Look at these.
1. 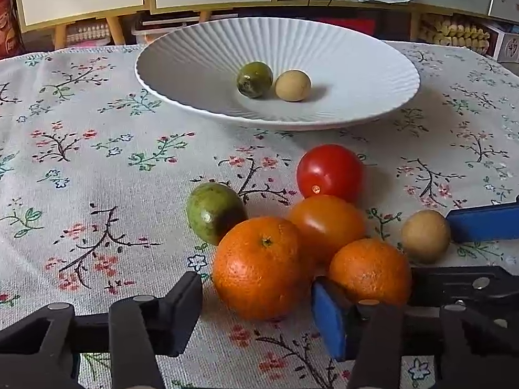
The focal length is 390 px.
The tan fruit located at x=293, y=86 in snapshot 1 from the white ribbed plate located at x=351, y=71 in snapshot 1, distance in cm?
About 6.1 cm.

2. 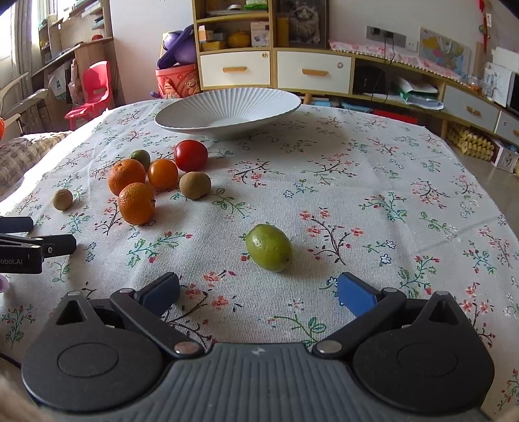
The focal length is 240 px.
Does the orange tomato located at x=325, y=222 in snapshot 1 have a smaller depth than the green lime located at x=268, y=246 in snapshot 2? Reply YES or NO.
NO.

